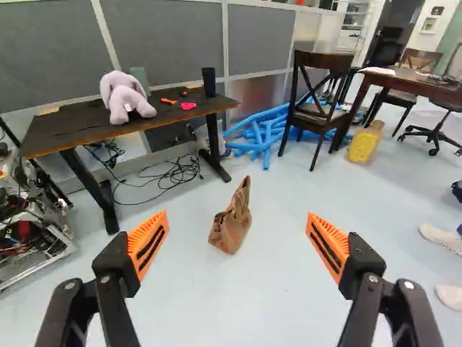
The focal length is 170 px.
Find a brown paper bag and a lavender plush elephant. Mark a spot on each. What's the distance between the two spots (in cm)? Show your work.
Brown paper bag: pixel (231, 226), depth ≈ 92.5 cm
Lavender plush elephant: pixel (127, 97), depth ≈ 84.1 cm
Difference across the image ≈ 83.1 cm
Depth difference = 92.5 − 84.1 = 8.4 cm
Straight-line distance = √(difference across the image² + depth difference²) = √(83.1² + 8.4²) = 83.5 cm
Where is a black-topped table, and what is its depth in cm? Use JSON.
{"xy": [65, 134], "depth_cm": 78.8}
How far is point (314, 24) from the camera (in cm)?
178.3
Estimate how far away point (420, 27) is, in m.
4.34
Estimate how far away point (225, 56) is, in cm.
145.2
